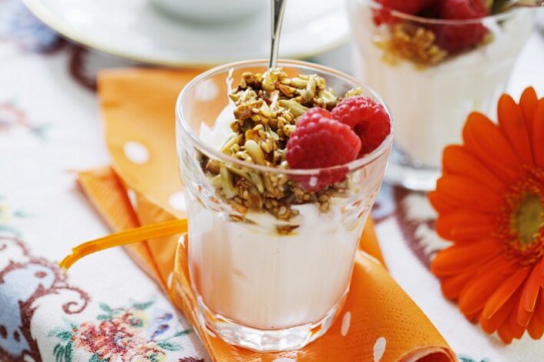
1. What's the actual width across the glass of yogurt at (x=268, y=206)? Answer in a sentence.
Measured across, the glass of yogurt at (x=268, y=206) comes to 5.9 cm.
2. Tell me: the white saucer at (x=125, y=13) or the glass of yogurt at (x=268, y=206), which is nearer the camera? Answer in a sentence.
Comparing how far the white saucer at (x=125, y=13) and the glass of yogurt at (x=268, y=206) are from the camera, the nearer is the glass of yogurt.
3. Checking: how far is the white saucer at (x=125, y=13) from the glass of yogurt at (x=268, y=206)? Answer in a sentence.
The straight-line distance between the white saucer at (x=125, y=13) and the glass of yogurt at (x=268, y=206) is 20.9 cm.
